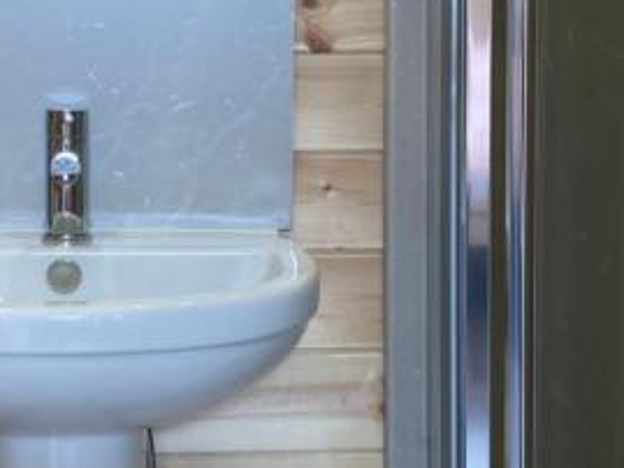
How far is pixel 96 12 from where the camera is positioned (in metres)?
1.40

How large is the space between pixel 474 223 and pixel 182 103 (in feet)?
1.29

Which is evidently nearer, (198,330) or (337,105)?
(198,330)

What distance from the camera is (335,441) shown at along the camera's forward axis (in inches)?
59.8

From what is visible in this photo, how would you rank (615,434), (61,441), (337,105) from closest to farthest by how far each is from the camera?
(615,434)
(61,441)
(337,105)

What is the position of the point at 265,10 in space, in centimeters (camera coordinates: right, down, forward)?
(-6, -27, 142)

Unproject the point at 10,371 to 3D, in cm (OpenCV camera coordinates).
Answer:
(-26, 12, 102)

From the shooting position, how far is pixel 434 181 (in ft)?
4.54

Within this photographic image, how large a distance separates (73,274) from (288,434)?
0.37 metres

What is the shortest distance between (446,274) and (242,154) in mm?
284

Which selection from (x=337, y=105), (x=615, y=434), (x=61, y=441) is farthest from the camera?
(x=337, y=105)

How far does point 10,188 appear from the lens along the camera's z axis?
141 centimetres

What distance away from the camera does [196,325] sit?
105 cm

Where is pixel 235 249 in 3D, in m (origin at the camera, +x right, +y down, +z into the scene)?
(-0.09, 0.02, 1.35)

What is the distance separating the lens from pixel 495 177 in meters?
1.20

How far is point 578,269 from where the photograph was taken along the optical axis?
1.06 metres

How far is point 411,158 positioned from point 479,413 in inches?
12.2

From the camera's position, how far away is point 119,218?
143 centimetres

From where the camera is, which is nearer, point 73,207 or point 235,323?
point 235,323

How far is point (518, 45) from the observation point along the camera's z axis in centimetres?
112

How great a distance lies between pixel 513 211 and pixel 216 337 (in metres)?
0.32

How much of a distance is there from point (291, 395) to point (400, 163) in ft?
1.05
